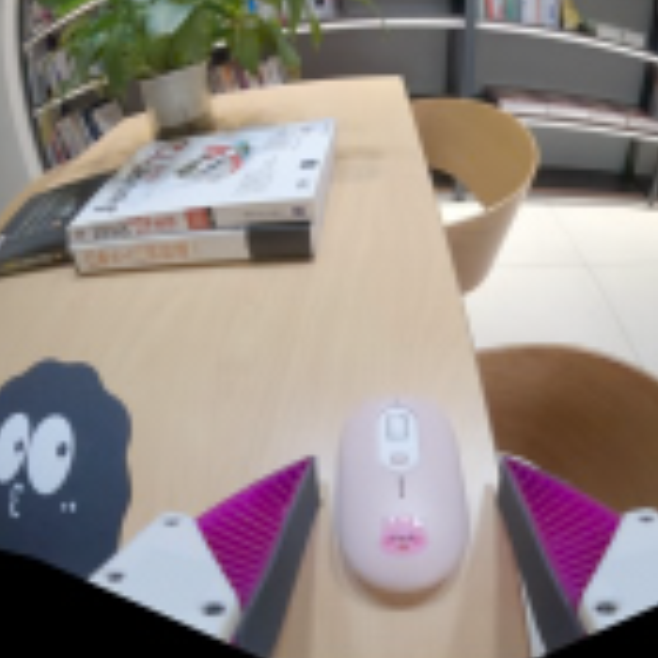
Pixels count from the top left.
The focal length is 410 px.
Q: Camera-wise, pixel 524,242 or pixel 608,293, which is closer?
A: Between pixel 524,242 and pixel 608,293, the lens is nearest to pixel 608,293.
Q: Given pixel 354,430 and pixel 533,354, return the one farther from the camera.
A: Ranking pixel 354,430 and pixel 533,354 by depth, the farther comes out as pixel 533,354.
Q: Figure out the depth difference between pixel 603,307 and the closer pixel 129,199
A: In this image, pixel 603,307 is behind pixel 129,199 by roughly 872 mm.
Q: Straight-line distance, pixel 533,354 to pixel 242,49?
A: The estimated distance from pixel 242,49 to pixel 533,354 is 468 mm.
